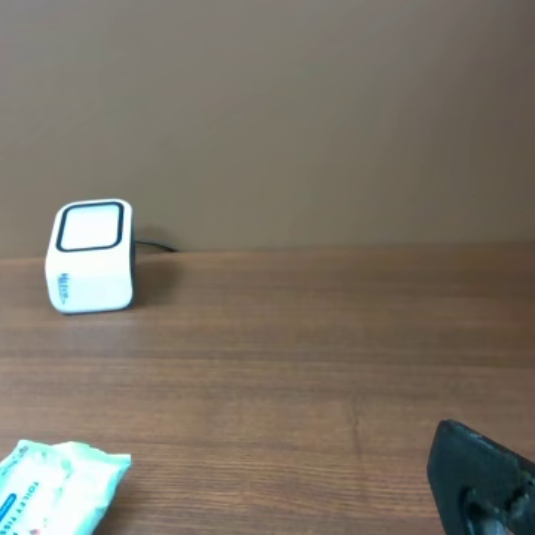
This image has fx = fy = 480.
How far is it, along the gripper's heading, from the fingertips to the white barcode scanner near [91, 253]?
39.6 cm more.
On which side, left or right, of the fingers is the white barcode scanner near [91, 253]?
From what I can see, left.
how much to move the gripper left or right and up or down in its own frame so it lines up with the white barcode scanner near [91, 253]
It's 11.5 cm left and 12.8 cm down in the gripper's frame.
